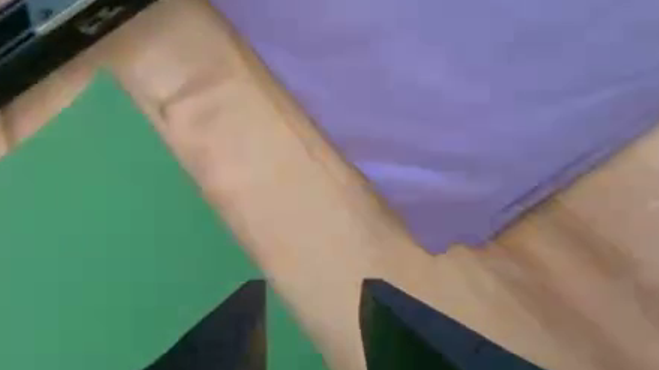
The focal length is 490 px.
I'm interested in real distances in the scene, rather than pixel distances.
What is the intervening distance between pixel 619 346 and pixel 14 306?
0.219 m

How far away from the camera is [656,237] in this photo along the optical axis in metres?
0.143

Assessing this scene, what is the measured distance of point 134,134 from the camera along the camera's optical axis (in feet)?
0.753

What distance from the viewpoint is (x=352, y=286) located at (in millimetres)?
158

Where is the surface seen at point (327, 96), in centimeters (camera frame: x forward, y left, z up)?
(20.5, 0.2, 3.6)

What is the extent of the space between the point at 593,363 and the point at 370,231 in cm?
7.3

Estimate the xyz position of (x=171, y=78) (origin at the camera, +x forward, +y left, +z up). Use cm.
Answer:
(24.4, 8.1, 5.4)

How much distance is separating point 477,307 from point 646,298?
0.042 meters

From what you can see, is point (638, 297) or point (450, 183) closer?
point (638, 297)

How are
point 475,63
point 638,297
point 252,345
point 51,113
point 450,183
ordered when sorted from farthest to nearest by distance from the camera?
point 51,113, point 475,63, point 450,183, point 638,297, point 252,345

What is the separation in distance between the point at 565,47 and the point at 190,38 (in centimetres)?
17.6

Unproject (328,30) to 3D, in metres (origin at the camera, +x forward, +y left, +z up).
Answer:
(0.227, 0.001, 0.070)

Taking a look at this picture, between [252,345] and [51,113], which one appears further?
[51,113]

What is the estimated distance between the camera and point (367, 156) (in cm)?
18.3

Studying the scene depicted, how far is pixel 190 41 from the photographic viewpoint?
0.843 ft

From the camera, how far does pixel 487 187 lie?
164 mm

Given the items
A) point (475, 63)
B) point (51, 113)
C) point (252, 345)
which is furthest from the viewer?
point (51, 113)

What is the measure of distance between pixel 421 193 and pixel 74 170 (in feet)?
0.550

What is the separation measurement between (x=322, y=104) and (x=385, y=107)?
2.6 cm

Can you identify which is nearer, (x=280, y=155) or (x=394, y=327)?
(x=394, y=327)

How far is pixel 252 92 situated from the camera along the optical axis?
222 mm

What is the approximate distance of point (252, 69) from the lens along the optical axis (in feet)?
0.755

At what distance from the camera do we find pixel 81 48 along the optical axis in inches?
11.29
